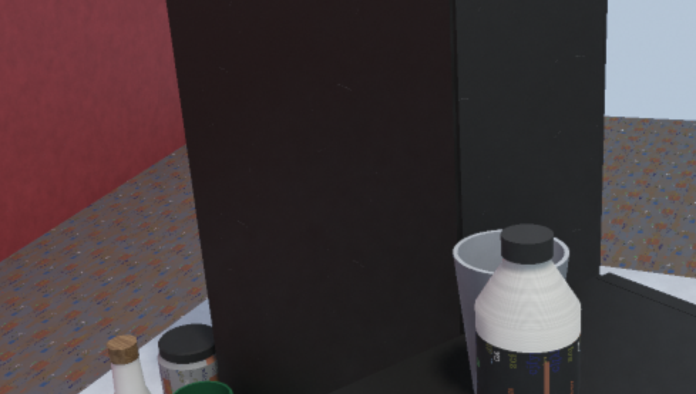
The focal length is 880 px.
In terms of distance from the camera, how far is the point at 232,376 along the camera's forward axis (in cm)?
100.7

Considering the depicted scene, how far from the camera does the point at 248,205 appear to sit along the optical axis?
884 millimetres

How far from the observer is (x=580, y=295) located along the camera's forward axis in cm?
77.9

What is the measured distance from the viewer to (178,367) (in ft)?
3.349

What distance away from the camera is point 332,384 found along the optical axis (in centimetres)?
87.5

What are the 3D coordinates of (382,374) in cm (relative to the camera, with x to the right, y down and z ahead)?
(2.6, 13.6, 67.7)

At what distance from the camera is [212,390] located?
1009 mm

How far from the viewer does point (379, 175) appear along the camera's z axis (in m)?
0.739

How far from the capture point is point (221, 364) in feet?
3.339

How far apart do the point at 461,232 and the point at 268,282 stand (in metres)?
0.270

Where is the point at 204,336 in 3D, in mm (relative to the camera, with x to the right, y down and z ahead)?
(-173, 168, 1051)
